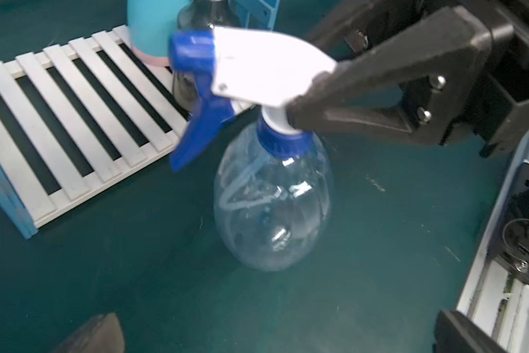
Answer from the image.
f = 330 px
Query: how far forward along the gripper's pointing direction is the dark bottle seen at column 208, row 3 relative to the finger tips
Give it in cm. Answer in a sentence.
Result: The along-axis distance from the fingertips to the dark bottle seen at column 208, row 3 works out to 27.7 centimetres.
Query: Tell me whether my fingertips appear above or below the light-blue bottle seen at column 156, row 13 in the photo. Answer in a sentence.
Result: The fingertips appear below the light-blue bottle seen at column 156, row 13 in the photo.
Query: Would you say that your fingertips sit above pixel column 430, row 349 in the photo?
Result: Yes.
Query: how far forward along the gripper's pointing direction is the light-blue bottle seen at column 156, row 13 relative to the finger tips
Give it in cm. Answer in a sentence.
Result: The along-axis distance from the fingertips to the light-blue bottle seen at column 156, row 13 works out to 33.9 centimetres.
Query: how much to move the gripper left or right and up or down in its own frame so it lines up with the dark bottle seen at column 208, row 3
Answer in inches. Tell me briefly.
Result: Move 2.7 inches to the left and 1.9 inches up.
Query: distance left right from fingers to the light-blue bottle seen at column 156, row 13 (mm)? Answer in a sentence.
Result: To line the gripper up with the light-blue bottle seen at column 156, row 13, it needs to move 144 millimetres to the left.
